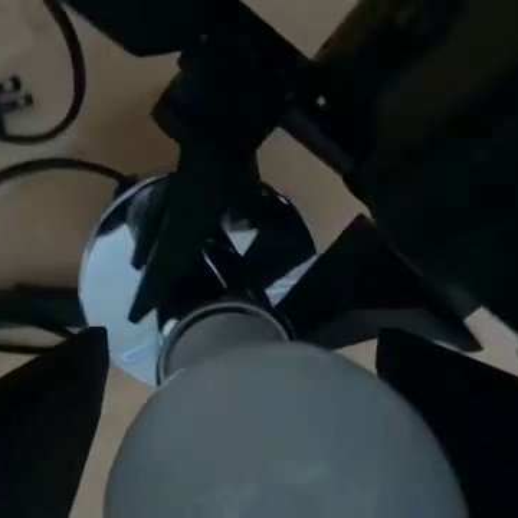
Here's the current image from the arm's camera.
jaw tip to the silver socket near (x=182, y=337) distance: 22 millimetres
